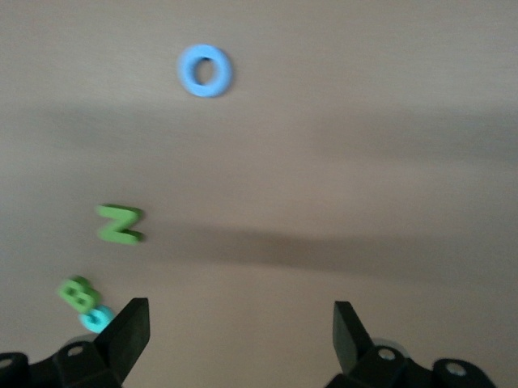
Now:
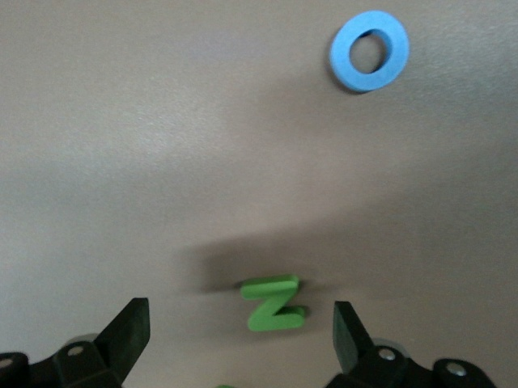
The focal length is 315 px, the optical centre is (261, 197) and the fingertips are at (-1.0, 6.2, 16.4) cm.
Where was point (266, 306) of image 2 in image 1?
[112, 224]
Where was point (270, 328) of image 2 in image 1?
[113, 240]
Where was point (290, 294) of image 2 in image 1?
[132, 221]
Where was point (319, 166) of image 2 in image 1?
[165, 137]
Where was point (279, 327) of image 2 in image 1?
[119, 241]
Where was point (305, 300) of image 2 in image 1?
[143, 228]
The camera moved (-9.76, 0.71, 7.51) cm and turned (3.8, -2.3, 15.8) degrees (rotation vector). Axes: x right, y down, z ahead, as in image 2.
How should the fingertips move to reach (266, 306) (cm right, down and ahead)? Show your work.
Same point in image 1: (112, 224)
Lens distortion: small
With the camera's turn undone = (112, 224) rotated by (-3.8, 2.3, -15.8) degrees = (141, 282)
Parallax in x = 141 − 266 = -125 px
Pixels from centre = 141 − 261 = -120 px
Depth = (focal length × move right − pixels from centre × move ahead) ÷ parallax = (315 × (-9.76) − (-120) × 7.51) ÷ (-125) = (-3074.4 − (-901.2)) ÷ (-125) = -2173.2 ÷ (-125) = 17.4 cm
Right of the camera = (x − centre x) × depth ÷ focal length = (266 − 261) × 17.4 ÷ 315 = 0.3 cm
Down from the camera = (y − centre y) × depth ÷ focal length = (306 − 197) × 17.4 ÷ 315 = 6.0 cm
From the fingertips = (right, down, depth) − fingertips = (0.3, 6.0, 17.4) − (-1.0, 6.2, 16.4) = (1.3, -0.2, 1.0) cm
Would the fingertips close on that exact spot? maybe
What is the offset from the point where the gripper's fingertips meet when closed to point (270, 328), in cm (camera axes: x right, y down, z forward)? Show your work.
Same point in image 1: (113, 240)
Lens distortion: small
With the camera's turn undone = (113, 240) rotated by (-3.8, 2.3, -15.8) degrees = (146, 297)
Parallax in x = 146 − 270 = -124 px
Pixels from centre = 146 − 261 = -115 px
Depth = (focal length × move right − pixels from centre × move ahead) ÷ parallax = (315 × (-9.76) − (-115) × 7.51) ÷ (-124) = (-3074.4 − (-863.65)) ÷ (-124) = -2210.75 ÷ (-124) = 17.8 cm
Right of the camera = (x − centre x) × depth ÷ focal length = (270 − 261) × 17.8 ÷ 315 = 0.5 cm
Down from the camera = (y − centre y) × depth ÷ focal length = (328 − 197) × 17.8 ÷ 315 = 7.4 cm
From the fingertips = (right, down, depth) − fingertips = (0.5, 7.4, 17.8) − (-1.0, 6.2, 16.4) = (1.5, 1.2, 1.4) cm
Would the fingertips close on that exact spot? maybe
